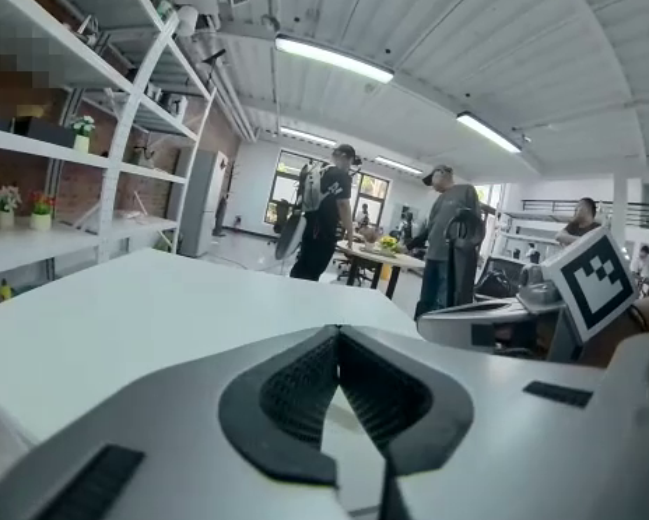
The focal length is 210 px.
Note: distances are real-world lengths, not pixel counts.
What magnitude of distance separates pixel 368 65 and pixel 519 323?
229.0cm

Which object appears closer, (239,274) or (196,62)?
(239,274)

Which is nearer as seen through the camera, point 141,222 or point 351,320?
point 351,320

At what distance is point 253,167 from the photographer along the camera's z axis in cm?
435.4

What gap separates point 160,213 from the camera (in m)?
2.347

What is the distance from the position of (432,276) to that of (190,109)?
11.820 feet

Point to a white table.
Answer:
[95, 331]

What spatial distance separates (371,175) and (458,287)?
12.729ft

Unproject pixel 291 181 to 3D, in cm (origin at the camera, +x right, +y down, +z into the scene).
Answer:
(-74.2, -173.2, 440.3)

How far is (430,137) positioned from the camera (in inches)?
126.61

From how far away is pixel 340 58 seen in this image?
1.415 m

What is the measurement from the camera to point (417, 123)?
9.414 ft

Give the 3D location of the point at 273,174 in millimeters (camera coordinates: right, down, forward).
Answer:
(-1177, -1922, 4440)

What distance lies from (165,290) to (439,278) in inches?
69.27

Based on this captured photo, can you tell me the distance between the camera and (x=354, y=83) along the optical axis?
7.397 feet

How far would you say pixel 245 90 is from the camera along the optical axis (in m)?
2.915

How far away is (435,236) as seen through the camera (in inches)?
63.38

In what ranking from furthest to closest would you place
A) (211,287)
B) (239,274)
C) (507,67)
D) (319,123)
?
(319,123) → (507,67) → (239,274) → (211,287)
